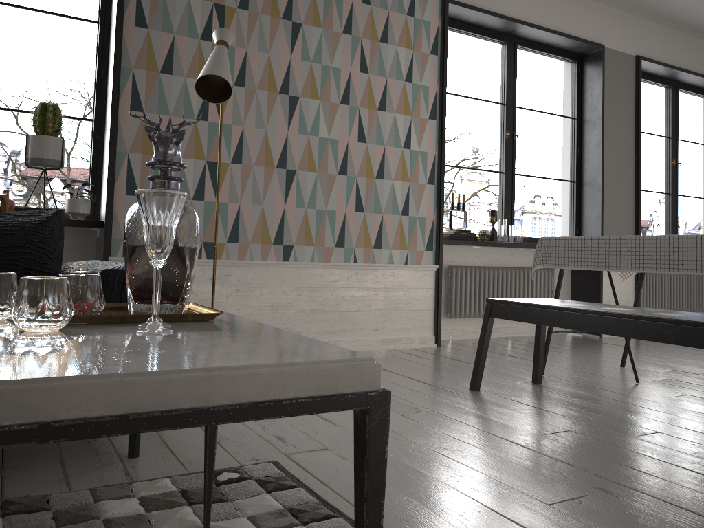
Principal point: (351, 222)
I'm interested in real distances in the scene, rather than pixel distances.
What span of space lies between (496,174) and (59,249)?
149 ft

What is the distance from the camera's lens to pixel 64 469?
1761 millimetres

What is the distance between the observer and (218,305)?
3.69 m

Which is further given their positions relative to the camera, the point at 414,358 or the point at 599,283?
the point at 599,283

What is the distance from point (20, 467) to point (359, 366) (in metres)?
1.48

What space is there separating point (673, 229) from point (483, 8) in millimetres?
3224

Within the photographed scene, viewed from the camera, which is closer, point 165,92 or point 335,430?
point 335,430

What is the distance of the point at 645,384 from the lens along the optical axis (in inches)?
130

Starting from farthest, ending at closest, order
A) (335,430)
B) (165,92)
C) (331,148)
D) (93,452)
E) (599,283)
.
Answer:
(599,283) > (331,148) > (165,92) > (335,430) > (93,452)

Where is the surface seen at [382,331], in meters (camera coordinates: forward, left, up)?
(4.26, -0.21, -0.77)

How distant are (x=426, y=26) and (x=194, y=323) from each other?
3906mm

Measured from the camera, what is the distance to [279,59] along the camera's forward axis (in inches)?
156

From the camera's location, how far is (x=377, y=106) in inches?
170

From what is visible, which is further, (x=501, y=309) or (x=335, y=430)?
(x=501, y=309)

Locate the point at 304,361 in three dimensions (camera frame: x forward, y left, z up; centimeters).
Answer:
(75, 6, -17)

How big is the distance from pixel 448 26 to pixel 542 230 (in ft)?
150

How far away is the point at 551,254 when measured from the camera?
3382 millimetres

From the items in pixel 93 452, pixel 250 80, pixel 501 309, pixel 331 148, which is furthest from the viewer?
pixel 331 148

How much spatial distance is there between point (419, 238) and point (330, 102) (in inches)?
46.4

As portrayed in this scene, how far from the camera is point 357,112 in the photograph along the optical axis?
423 centimetres

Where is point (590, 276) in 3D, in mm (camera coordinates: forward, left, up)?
(5450, -2141, -480)

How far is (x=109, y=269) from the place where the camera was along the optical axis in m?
1.87

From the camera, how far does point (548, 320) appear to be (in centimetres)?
265
